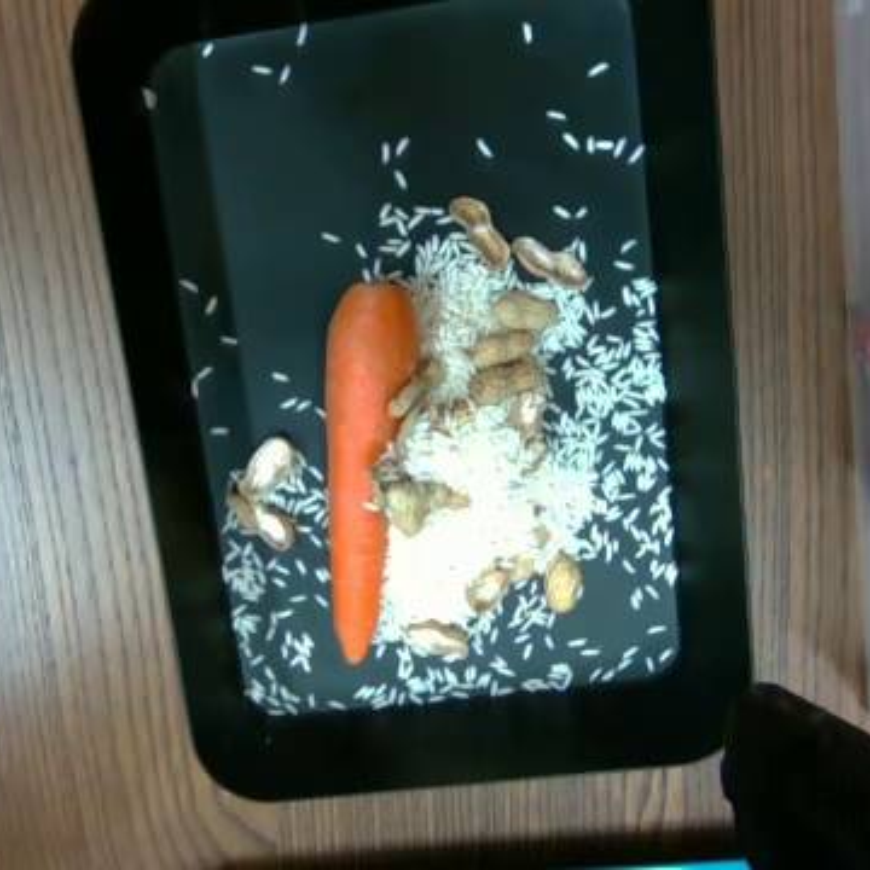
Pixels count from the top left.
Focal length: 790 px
The horizontal offset in the image from the tool tip to the carrot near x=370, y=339 is 0.2in to the right.
The left-right offset of the black tray near x=639, y=723 with respect to the end effector is 4.2in to the right.
